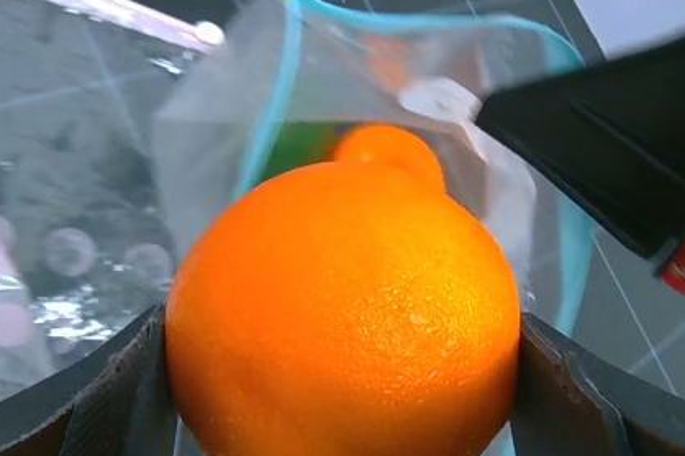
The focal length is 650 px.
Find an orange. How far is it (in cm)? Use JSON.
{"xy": [344, 314], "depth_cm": 10.9}
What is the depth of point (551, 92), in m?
0.205
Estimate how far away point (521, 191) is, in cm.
25.3
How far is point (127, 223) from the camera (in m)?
0.352
